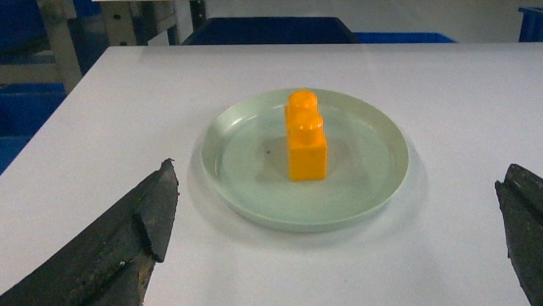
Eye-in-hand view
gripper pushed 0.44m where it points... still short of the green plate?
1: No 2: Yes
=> 1
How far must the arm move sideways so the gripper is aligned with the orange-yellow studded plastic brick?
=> 0.006m left.
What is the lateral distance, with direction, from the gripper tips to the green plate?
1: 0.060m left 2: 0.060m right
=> 1
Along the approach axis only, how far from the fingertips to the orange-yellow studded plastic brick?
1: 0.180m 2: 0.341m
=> 1
